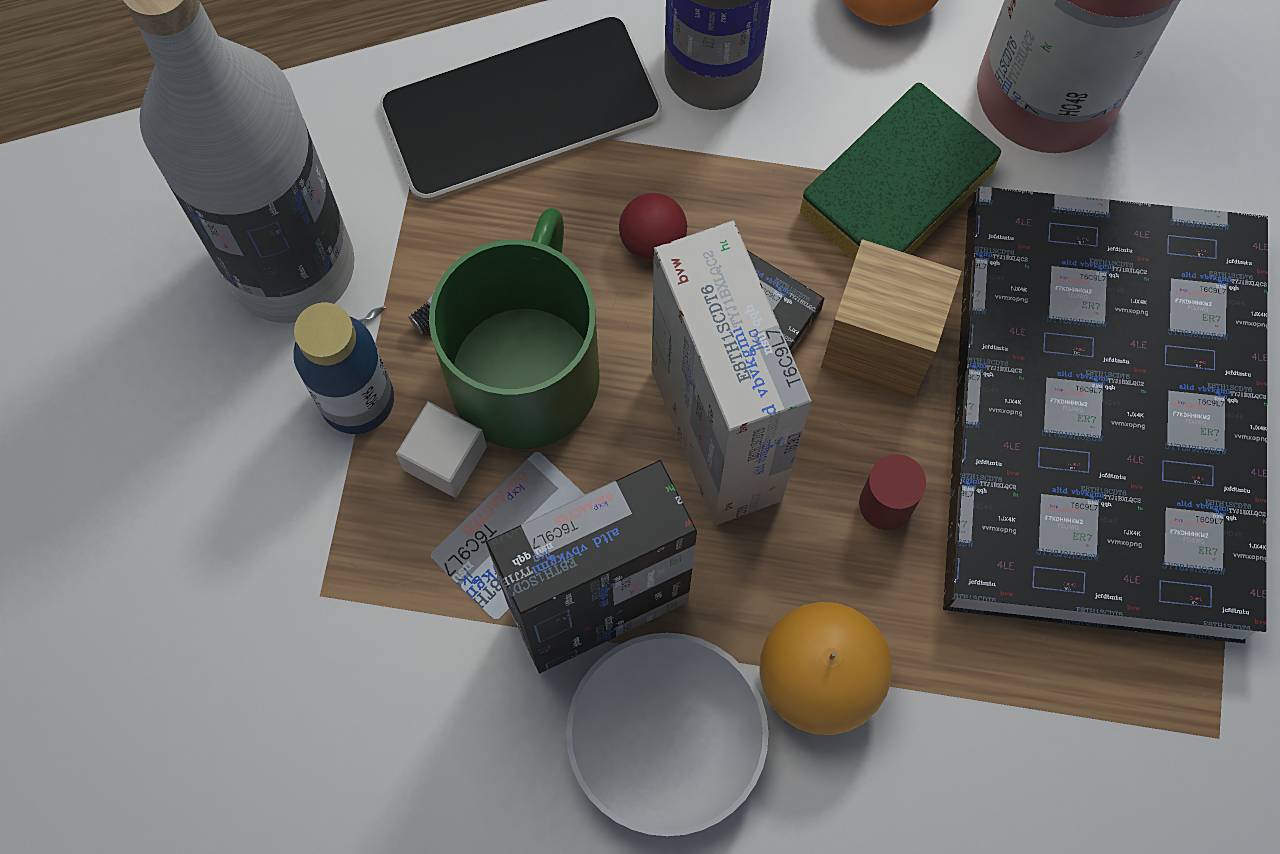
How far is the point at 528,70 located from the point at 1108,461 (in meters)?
0.41

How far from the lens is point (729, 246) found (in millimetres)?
838

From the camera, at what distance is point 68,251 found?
103.0 centimetres

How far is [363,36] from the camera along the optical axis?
2107 millimetres

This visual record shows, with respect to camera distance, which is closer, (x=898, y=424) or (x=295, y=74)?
(x=898, y=424)

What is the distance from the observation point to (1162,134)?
3.458 feet

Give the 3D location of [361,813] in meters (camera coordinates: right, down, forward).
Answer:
(-0.149, 0.207, 0.931)

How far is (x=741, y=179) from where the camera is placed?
1.04 m

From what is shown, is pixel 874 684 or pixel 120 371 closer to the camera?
pixel 874 684

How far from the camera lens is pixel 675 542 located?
2.669ft

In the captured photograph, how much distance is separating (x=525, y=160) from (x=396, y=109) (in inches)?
3.37

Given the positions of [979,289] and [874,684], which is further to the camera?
[979,289]

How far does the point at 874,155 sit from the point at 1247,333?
23.4 centimetres

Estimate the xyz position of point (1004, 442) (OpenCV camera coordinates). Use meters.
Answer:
(0.201, 0.009, 0.958)

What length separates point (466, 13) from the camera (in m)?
2.12

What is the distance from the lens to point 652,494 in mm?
817

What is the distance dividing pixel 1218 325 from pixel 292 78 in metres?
0.57

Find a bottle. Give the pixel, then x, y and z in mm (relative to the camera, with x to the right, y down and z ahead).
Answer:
(241, 163), at (-191, -126, 835)

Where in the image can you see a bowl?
(667, 734)
